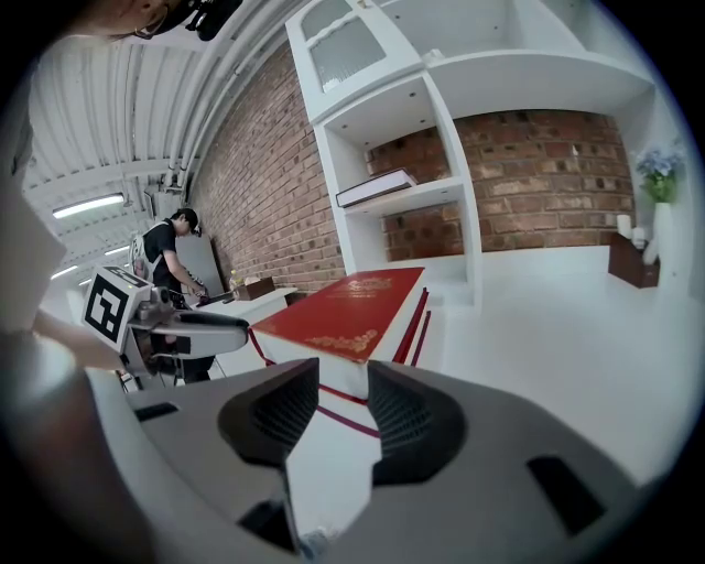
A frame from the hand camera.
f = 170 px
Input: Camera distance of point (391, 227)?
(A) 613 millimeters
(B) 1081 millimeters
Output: (A)
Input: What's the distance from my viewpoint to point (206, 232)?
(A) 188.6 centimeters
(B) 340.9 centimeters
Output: (A)
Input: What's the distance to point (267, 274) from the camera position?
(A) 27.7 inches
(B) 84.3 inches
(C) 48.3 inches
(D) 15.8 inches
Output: (C)
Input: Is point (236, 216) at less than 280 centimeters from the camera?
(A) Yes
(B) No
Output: (A)
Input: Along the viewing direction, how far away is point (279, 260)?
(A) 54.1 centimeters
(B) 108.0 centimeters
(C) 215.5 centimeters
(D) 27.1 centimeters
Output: (B)
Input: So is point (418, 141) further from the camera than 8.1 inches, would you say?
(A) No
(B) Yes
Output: (B)
